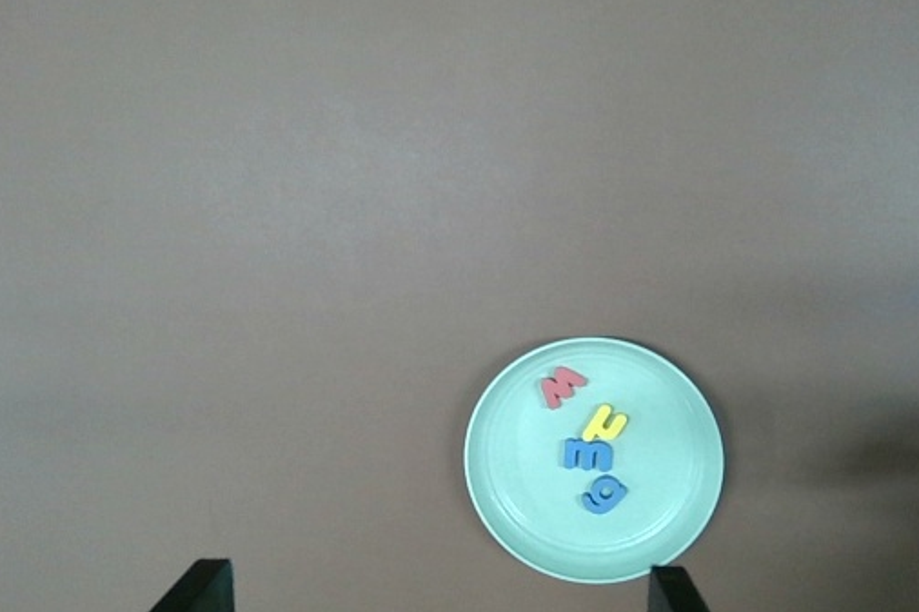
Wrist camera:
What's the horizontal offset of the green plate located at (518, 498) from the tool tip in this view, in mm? 35 millimeters to the right.
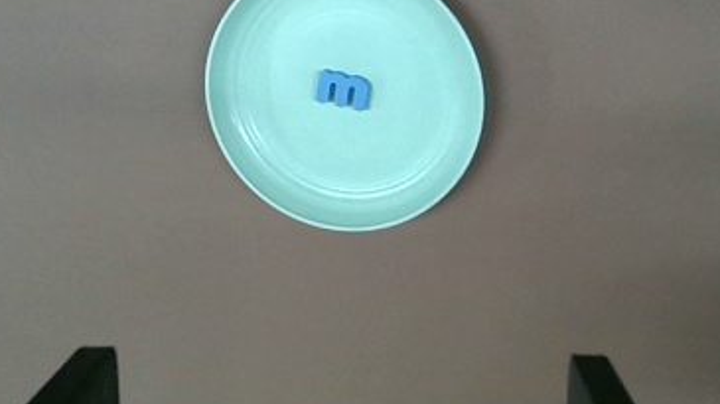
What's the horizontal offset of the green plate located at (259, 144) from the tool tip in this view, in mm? 90 millimeters to the left.
